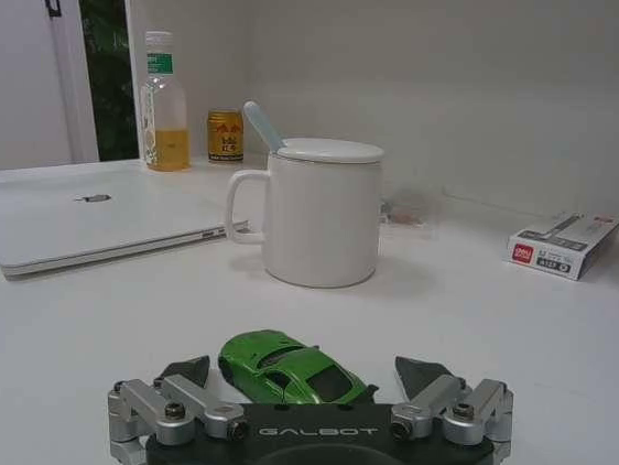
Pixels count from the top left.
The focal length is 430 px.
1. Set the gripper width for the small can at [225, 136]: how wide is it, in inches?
About 2.4 inches, judging by the image.
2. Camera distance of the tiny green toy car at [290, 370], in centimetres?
18.5 centimetres.
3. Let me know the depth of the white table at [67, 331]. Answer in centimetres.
Somewhere near 25.0 centimetres.
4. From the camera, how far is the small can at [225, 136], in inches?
About 29.3 inches from the camera.
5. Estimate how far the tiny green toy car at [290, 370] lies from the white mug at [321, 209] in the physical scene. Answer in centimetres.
My estimate is 14.0 centimetres.
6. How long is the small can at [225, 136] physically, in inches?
Looks like 3.4 inches.
